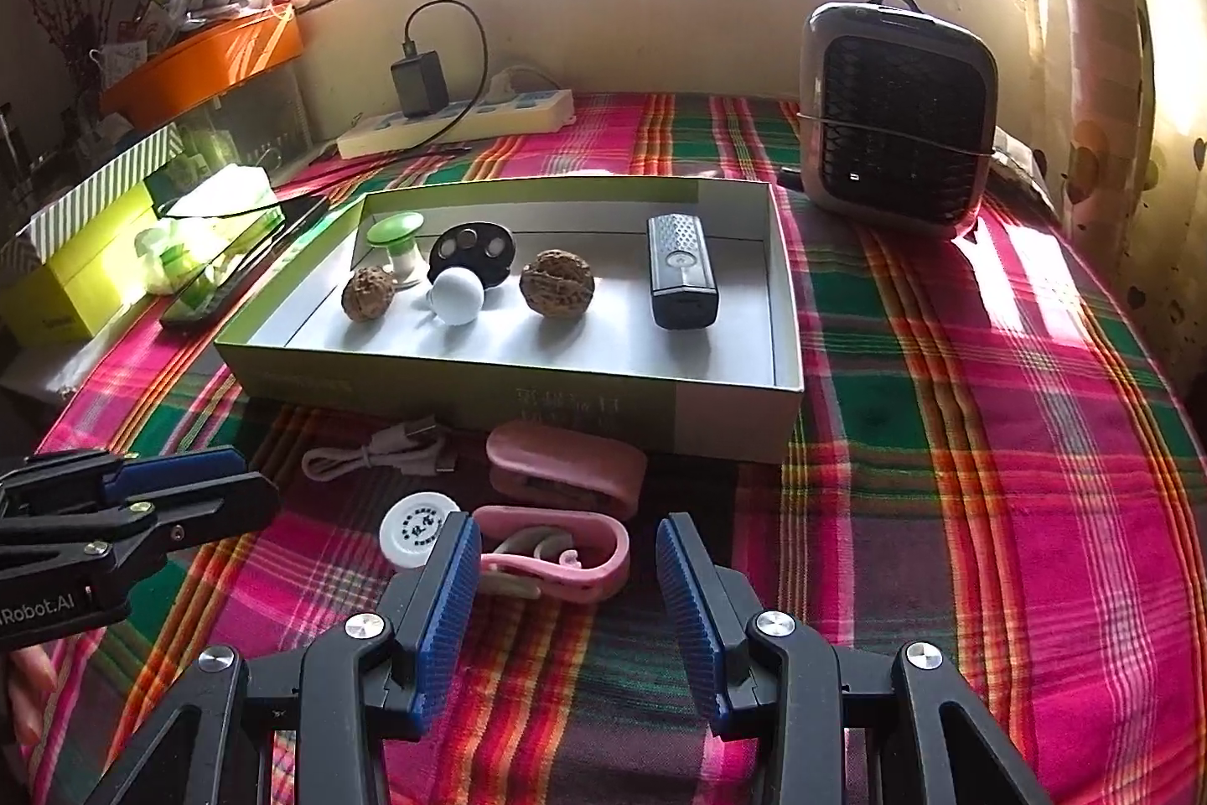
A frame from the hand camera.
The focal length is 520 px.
Q1. If a card slides sideways across the lens and the black remote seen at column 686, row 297 is still visible after the white ball is hidden, which side did the card come from, right or left?
A1. left

Q2. Which side of the white ball, left or right from the camera's view, is farther from the black remote for a hand to reach in?
A2. left

